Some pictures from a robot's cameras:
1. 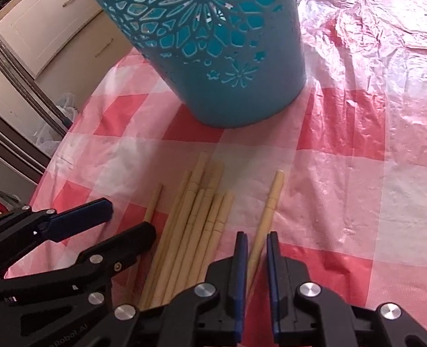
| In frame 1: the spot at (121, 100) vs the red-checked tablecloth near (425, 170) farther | spot at (121, 100) |
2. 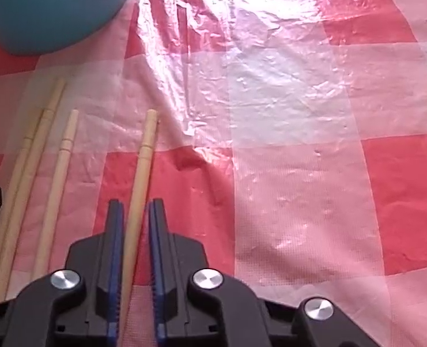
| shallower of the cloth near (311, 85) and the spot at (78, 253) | spot at (78, 253) |
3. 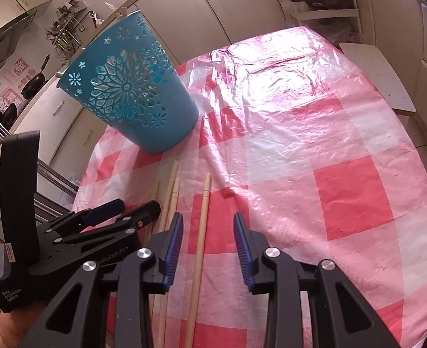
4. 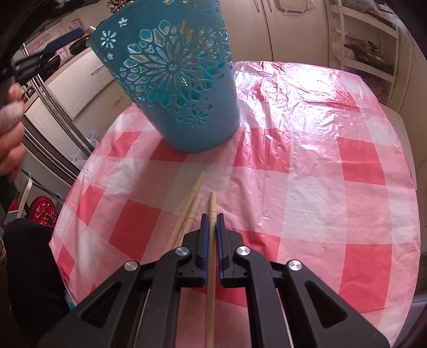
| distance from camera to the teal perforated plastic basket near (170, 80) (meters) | 0.109 |
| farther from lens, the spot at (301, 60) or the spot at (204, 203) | spot at (301, 60) |
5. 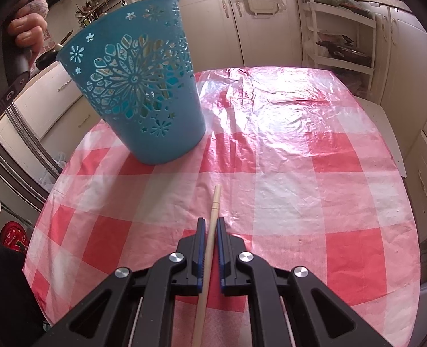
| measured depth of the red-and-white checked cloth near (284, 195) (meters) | 0.138 |
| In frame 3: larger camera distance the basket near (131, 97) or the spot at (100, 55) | basket near (131, 97) |
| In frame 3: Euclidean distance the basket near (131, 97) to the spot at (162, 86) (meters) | 0.038 |
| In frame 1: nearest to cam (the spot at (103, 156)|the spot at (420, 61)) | spot at (420, 61) |
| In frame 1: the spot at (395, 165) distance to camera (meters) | 0.121 |
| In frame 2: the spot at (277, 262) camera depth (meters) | 0.127 |
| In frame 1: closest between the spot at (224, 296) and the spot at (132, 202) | spot at (224, 296) |
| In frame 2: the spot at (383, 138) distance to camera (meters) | 0.147 |
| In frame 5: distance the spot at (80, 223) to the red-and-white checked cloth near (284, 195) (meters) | 0.233 |
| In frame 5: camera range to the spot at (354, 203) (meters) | 0.114 |
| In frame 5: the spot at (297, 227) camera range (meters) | 0.118 |
